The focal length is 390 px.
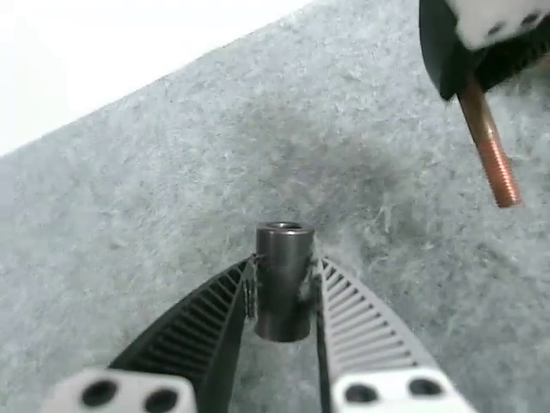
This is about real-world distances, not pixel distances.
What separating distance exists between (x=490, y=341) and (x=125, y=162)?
301 mm

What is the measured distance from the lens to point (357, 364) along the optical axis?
82mm

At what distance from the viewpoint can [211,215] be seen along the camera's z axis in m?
0.265

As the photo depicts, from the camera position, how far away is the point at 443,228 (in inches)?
7.91

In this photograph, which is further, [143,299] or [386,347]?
[143,299]

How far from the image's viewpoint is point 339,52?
0.335 m

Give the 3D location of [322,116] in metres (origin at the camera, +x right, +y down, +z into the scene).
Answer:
(0.035, -0.068, 0.290)

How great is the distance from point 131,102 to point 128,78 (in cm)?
3.3

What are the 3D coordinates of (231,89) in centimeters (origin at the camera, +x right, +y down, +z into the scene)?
(-4.0, -10.9, 35.8)

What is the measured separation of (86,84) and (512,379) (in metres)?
0.441

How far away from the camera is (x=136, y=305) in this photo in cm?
23.8

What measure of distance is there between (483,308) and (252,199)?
5.85 inches

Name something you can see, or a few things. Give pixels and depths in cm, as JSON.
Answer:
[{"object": "dark metal sleeve", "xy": [284, 280], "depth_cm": 12.6}]

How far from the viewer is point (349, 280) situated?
0.114m

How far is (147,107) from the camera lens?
391 mm

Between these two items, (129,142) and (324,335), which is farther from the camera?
(129,142)

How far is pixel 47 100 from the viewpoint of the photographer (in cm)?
41.4

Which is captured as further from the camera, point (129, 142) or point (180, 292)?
point (129, 142)
